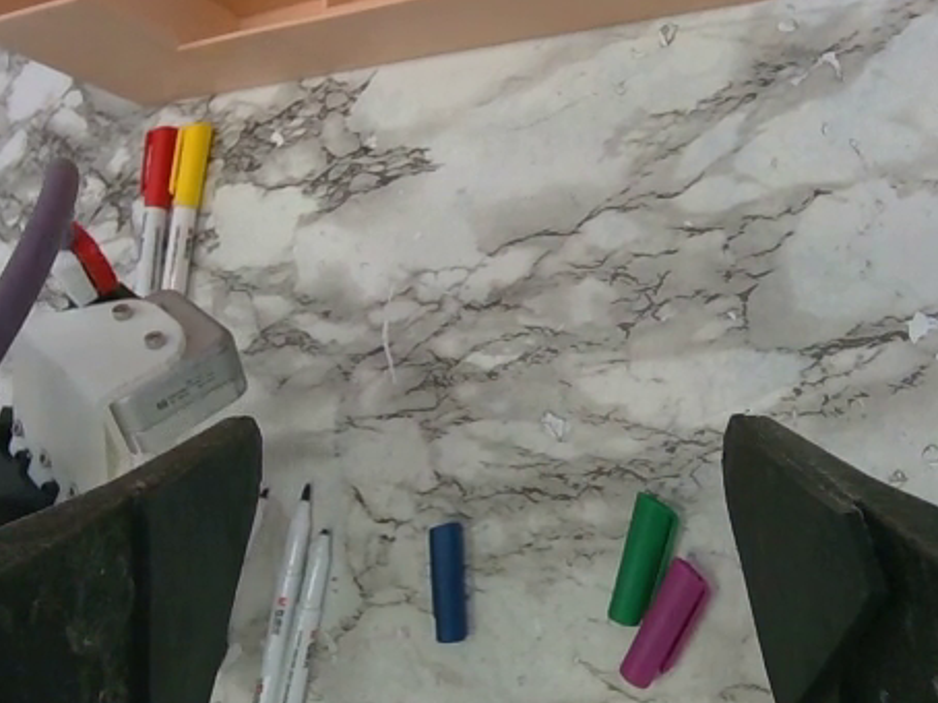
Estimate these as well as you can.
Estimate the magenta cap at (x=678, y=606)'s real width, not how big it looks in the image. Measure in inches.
The width across the magenta cap at (x=678, y=606) works out to 0.6in.

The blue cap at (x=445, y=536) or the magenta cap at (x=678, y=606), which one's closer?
From the camera's viewpoint, the closer of the magenta cap at (x=678, y=606) and the blue cap at (x=445, y=536) is the magenta cap.

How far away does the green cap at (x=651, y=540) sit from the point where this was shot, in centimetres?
Along the camera's viewing axis, the green cap at (x=651, y=540) is 25.8cm out.

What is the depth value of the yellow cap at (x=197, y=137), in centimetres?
The yellow cap at (x=197, y=137) lies at roughly 38.2cm from the camera.

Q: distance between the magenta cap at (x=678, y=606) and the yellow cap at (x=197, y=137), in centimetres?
As the crow flies, the magenta cap at (x=678, y=606) to the yellow cap at (x=197, y=137) is 29.9cm.

